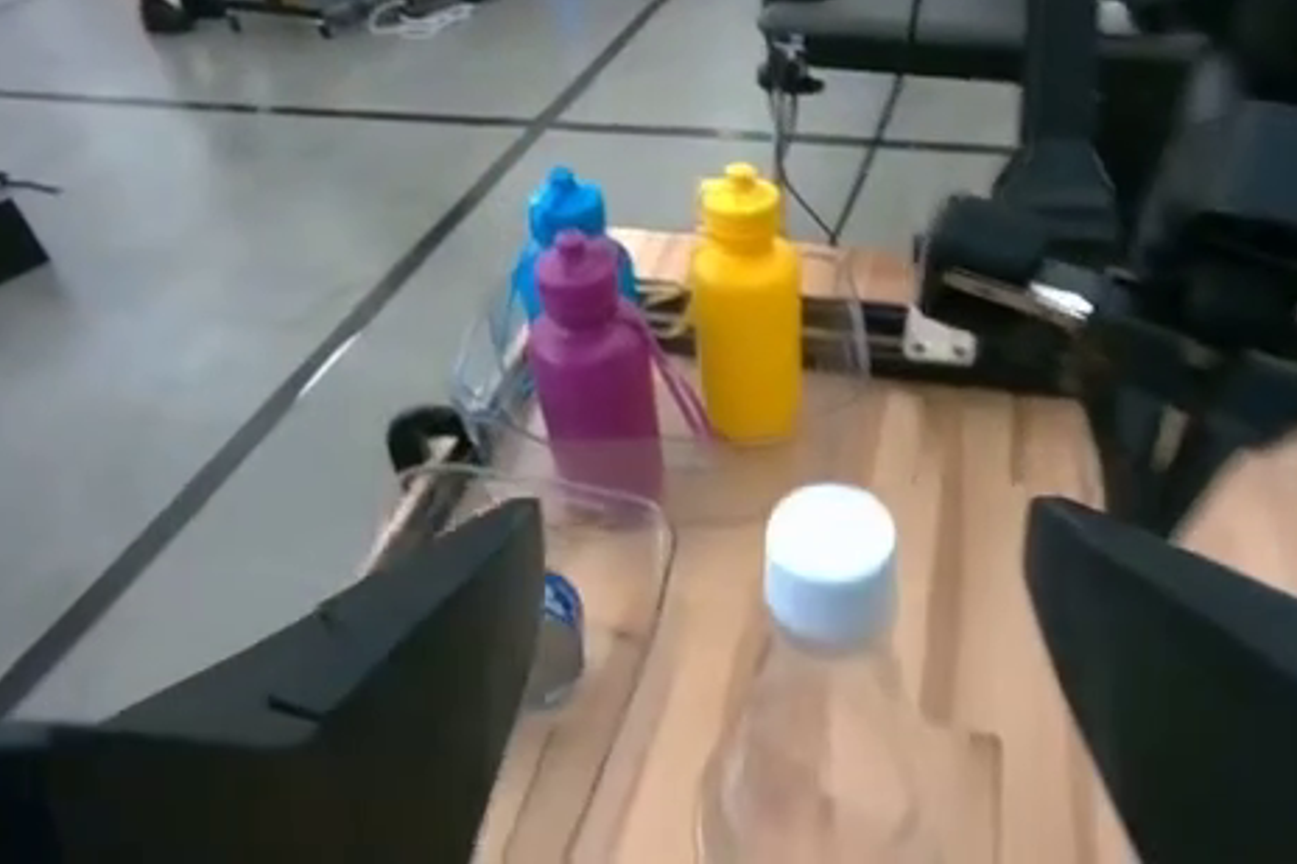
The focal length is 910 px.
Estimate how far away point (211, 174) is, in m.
3.06
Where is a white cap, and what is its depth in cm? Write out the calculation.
Position in the image: (825, 630)
Edge pixels: (830, 482), (830, 652)
Apparent size = 652 - 482 = 170 px
Physical size ~ 3.9 cm
Depth = focal length * physical size / apparent size = 910 * 3.9 / 170 = 20.9 cm
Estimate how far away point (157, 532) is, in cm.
179.7
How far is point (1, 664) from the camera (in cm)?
157.8
